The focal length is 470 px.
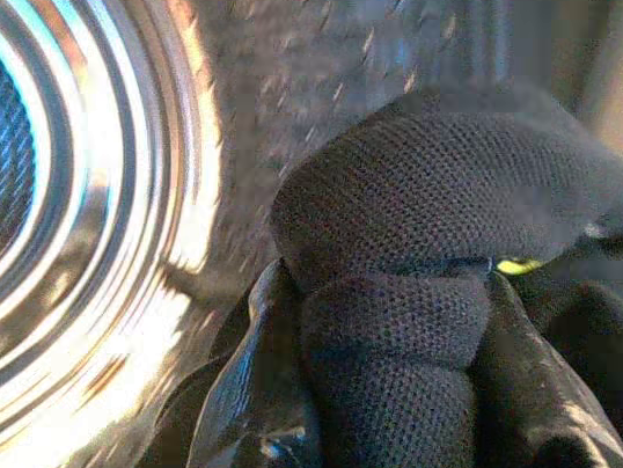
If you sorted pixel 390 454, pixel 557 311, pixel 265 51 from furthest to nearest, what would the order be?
pixel 265 51 → pixel 557 311 → pixel 390 454

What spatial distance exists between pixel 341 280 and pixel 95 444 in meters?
0.426

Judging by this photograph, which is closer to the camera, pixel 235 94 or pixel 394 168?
pixel 394 168

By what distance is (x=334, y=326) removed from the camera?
59 mm

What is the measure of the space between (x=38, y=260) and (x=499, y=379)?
494 mm

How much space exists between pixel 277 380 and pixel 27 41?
484 mm

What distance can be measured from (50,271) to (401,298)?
485 millimetres

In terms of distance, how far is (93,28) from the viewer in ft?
1.424

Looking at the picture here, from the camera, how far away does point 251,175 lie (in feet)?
1.579

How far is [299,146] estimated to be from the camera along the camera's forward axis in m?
0.461

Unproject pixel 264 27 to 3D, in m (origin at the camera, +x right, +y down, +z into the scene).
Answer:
(-0.040, -0.180, 0.413)

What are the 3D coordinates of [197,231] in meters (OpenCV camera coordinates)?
(-0.118, -0.003, 0.496)

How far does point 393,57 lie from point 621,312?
0.318 m

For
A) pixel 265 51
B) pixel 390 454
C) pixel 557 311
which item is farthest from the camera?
pixel 265 51

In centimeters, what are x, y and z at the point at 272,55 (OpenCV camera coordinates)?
(-3.4, -16.1, 42.7)

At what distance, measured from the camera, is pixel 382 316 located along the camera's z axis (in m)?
0.057

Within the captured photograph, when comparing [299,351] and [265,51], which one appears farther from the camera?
[265,51]

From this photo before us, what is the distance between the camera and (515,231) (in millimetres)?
64

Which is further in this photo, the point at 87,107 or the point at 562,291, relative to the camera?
the point at 87,107

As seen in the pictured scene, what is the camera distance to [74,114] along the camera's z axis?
45.7cm

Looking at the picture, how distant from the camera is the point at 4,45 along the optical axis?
429 millimetres

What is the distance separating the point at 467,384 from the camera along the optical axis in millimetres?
61
